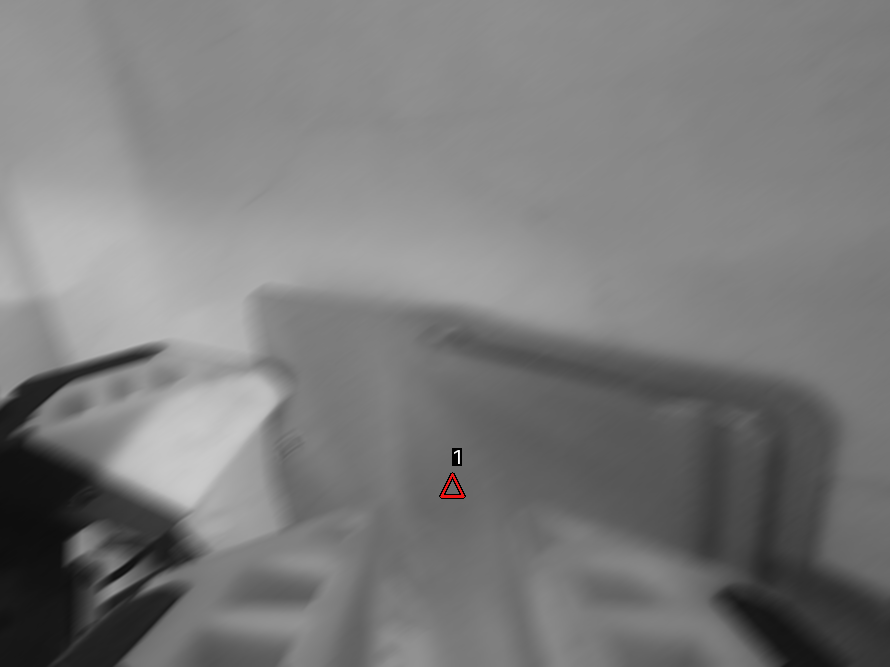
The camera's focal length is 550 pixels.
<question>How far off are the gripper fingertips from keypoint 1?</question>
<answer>40 millimeters</answer>
